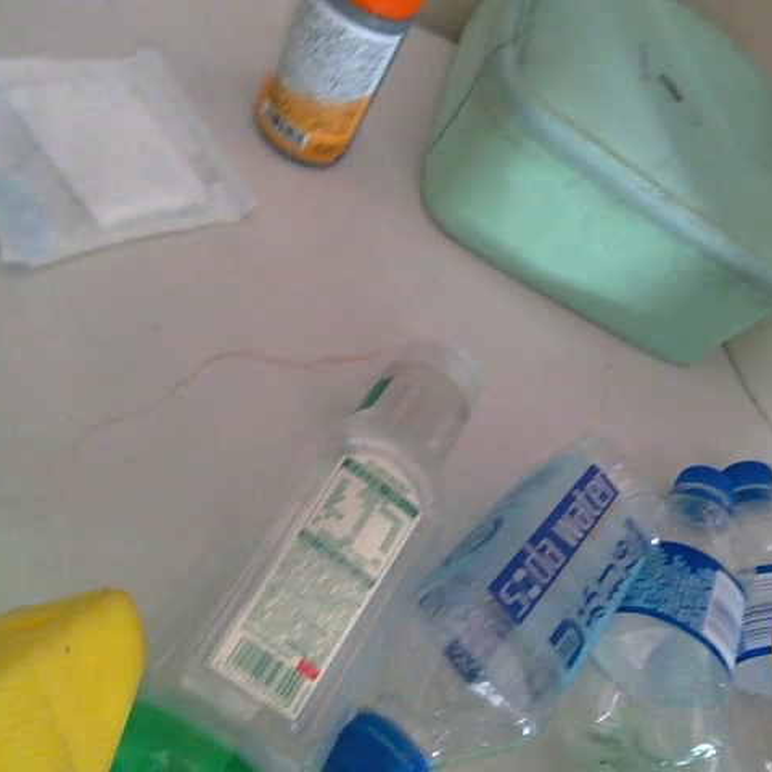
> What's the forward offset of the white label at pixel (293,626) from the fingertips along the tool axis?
Roughly 5 cm ahead of the tips.
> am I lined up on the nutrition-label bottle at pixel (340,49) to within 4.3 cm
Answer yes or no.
No.
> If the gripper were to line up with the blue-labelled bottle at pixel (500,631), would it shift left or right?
That's right.
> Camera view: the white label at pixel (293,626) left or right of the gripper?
Looks like left.
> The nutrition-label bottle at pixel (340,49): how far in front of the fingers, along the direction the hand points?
Roughly 24 cm ahead of the tips.
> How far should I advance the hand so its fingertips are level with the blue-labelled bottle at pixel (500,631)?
8 cm or so.
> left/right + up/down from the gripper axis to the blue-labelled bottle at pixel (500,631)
You'd move 2 cm right and 8 cm down.
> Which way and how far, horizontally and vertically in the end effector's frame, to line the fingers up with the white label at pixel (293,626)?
Move 4 cm left and 6 cm down.
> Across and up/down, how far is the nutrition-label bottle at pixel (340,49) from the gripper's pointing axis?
Move 5 cm left and 9 cm up.
